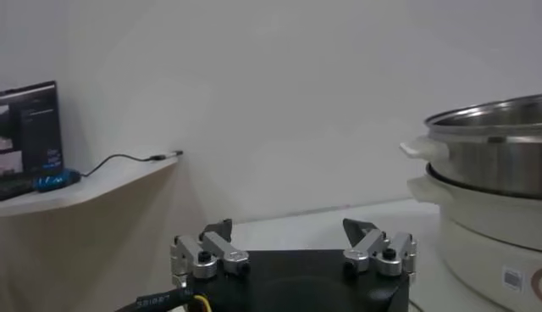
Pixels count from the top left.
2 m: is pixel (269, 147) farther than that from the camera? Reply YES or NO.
NO
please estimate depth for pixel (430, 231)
~0.519 m
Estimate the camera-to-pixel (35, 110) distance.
~0.729 m
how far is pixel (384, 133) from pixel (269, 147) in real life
~0.279 m
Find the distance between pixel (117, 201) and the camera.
~0.778 m
